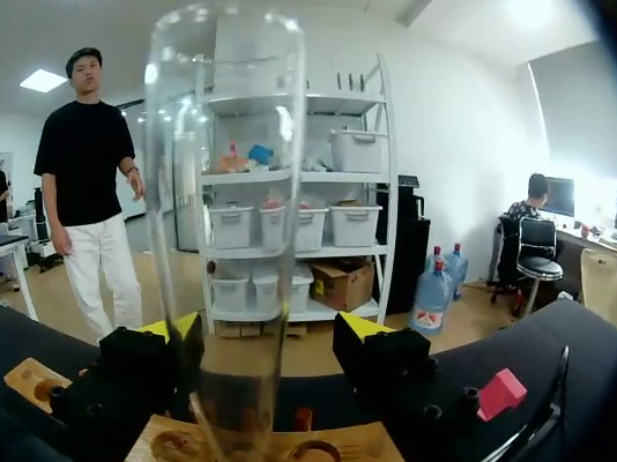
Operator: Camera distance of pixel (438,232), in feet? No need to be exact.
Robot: 6
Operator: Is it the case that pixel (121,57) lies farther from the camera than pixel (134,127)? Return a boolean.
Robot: false
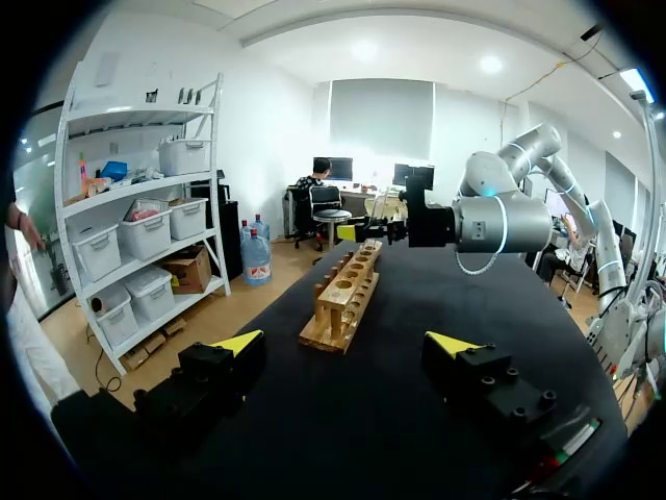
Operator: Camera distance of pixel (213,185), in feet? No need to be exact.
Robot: 4
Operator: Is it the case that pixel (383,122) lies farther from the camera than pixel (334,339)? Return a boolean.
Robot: true
